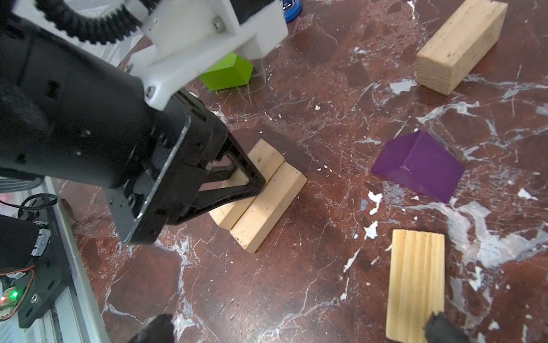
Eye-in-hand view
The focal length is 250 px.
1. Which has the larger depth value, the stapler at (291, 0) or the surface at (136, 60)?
The stapler at (291, 0)
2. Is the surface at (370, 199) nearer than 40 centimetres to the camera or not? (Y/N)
Y
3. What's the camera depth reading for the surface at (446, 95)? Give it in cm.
19.4 centimetres
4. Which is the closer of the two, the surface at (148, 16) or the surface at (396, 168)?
The surface at (148, 16)
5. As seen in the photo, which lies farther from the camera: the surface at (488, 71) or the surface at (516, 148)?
The surface at (488, 71)
